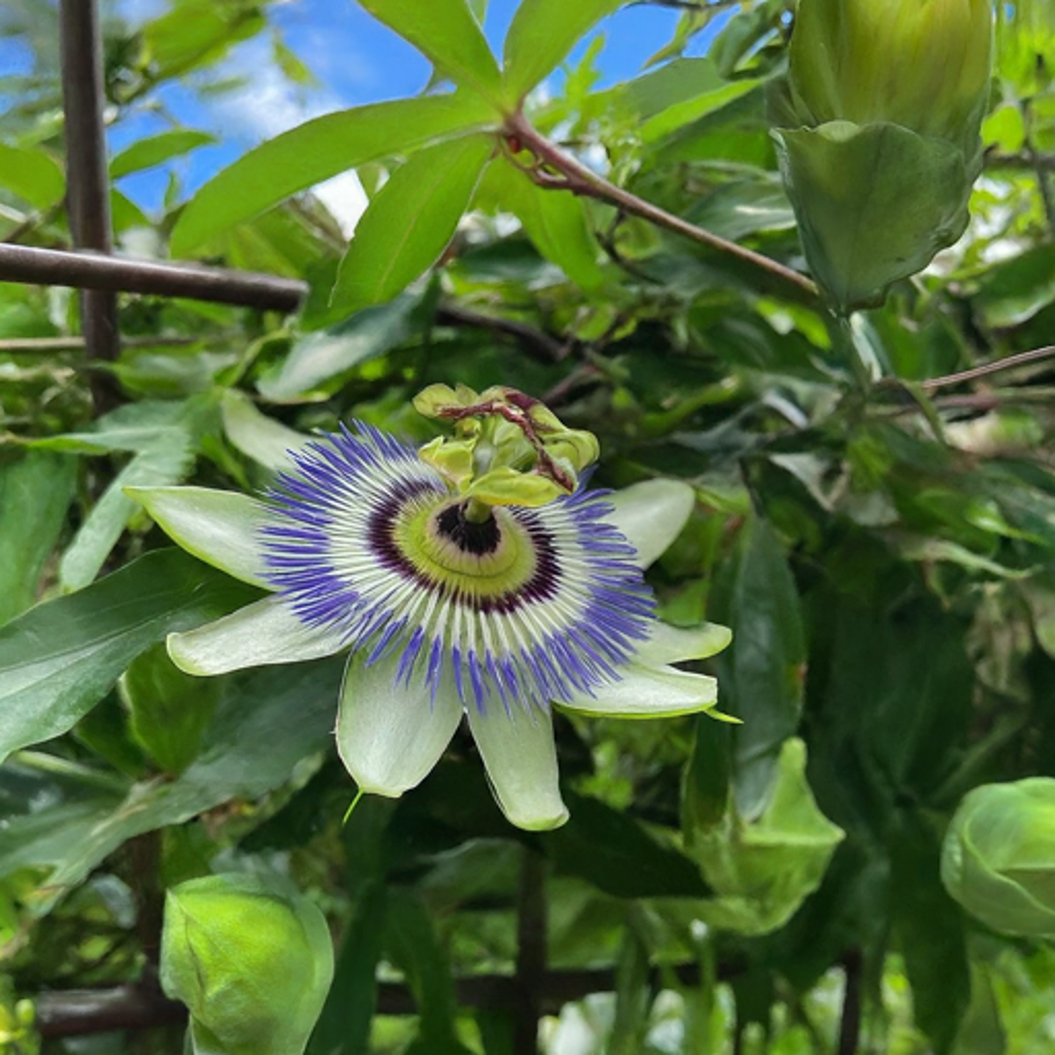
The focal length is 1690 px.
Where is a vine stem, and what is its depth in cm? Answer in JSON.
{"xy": [633, 205], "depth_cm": 23.6}
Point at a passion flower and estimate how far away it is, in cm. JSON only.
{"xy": [452, 596], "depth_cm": 23.4}
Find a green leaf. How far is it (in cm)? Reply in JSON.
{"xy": [320, 159], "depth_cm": 23.4}
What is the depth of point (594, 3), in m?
0.230
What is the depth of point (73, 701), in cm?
20.4
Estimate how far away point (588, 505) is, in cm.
23.3
